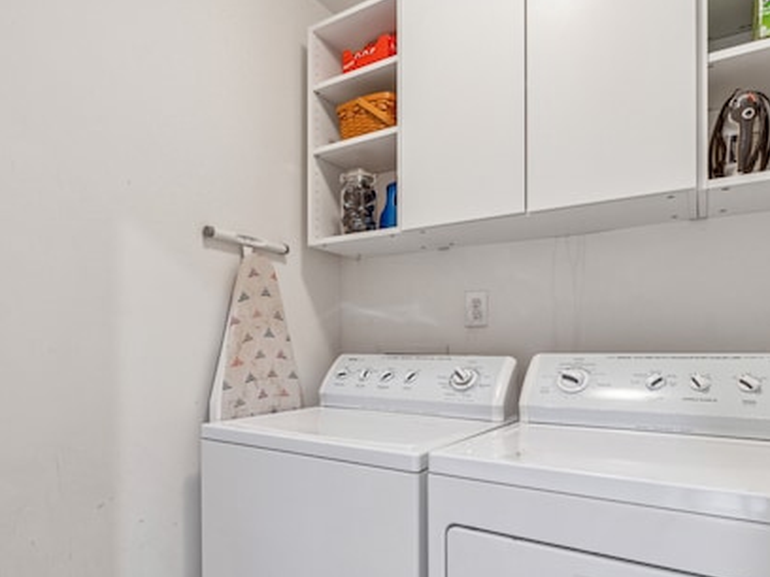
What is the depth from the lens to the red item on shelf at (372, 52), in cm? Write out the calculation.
Opposite edges: (340, 63), (397, 42)
Actual size parallel to the image plane ≈ 20.5 cm
Size in the image = √((397 - 340)² + (63 - 42)²) = 61 px
Focal length ≈ 530 px
Distance = focal length · actual size / size in the image = 530 · 20.5 / 61 = 178.1 cm
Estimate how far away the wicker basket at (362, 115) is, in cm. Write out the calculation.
Opposite edges: (337, 122), (396, 106)
Actual size parallel to the image plane ≈ 21.0 cm
Size in the image = √((396 - 337)² + (122 - 106)²) = 61 px
Distance = focal length · actual size / size in the image = 530 · 21.0 / 61 = 182.5 cm
